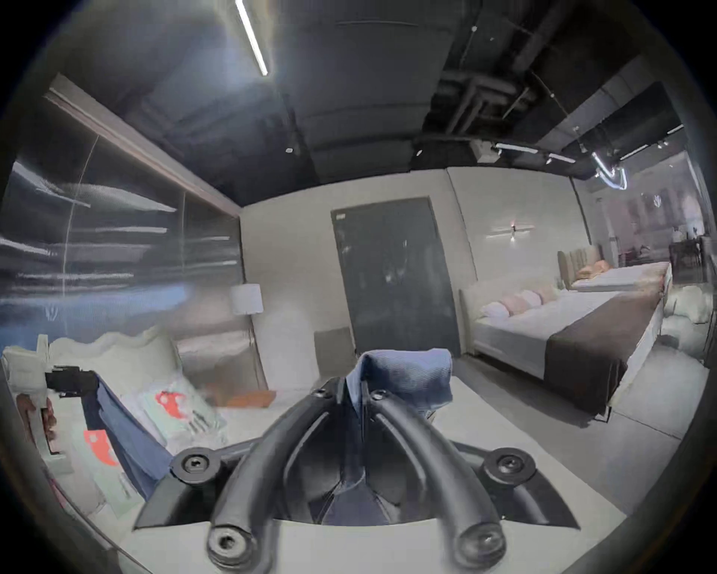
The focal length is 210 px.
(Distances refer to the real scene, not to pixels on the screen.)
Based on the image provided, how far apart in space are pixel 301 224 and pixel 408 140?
1781mm

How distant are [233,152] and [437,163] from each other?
3.298 meters

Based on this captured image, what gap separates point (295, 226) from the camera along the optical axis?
9.189 ft

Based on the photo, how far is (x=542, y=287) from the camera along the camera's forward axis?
91.99 inches

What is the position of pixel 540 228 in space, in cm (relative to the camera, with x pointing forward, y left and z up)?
(275.8, -321.6, 106.4)

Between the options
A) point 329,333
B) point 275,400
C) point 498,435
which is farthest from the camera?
point 329,333

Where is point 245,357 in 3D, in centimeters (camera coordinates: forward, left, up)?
(230.4, 140.3, -85.1)

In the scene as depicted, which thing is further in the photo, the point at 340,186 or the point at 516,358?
the point at 340,186

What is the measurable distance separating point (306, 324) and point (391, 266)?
4.465 ft

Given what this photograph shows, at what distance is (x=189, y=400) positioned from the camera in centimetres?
84.9

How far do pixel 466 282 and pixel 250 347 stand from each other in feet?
10.148

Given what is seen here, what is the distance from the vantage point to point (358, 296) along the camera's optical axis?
276.5 centimetres

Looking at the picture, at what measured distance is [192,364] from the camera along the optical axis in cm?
140.0

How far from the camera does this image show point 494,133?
271.0 cm

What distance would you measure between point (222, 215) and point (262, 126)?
1449mm

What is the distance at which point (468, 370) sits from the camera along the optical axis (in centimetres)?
220.0

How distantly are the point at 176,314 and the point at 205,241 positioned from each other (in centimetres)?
95.9

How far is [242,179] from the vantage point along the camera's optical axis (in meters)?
2.838

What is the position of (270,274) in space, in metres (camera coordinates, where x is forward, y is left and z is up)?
(2.765, 1.212, 0.185)

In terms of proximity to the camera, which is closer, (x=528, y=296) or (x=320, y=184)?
(x=528, y=296)

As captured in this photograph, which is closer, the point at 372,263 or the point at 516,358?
the point at 516,358

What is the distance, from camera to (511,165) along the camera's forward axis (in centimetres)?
282.5

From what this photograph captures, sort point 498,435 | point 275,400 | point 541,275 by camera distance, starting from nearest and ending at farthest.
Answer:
point 498,435 < point 275,400 < point 541,275
